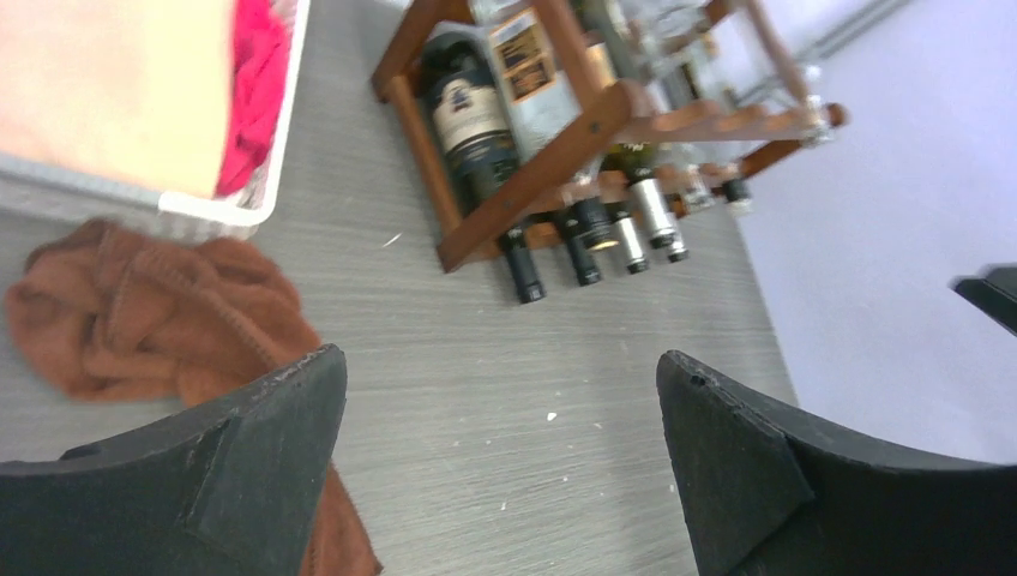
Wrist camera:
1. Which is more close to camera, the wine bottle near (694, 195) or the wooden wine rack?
The wooden wine rack
